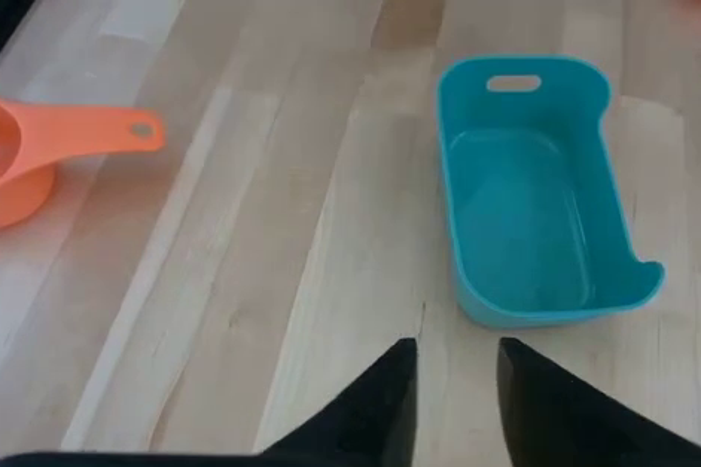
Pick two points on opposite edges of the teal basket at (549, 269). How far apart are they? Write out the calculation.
Real span ≈ 9.9 cm
Edges: (447, 199), (612, 179)
Apparent span = √((612 - 447)² + (199 - 179)²) = 166 px
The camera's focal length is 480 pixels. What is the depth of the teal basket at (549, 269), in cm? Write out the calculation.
Depth = focal length · real span / apparent span = 480 · 9.9 / 166 = 28.6 cm
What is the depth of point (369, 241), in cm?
29.6
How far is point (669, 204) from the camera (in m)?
0.322
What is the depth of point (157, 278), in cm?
27.8
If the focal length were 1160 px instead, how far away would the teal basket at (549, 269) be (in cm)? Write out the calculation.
Depth = focal length · real span / apparent span = 1160 · 9.9 / 166 = 69.2 cm
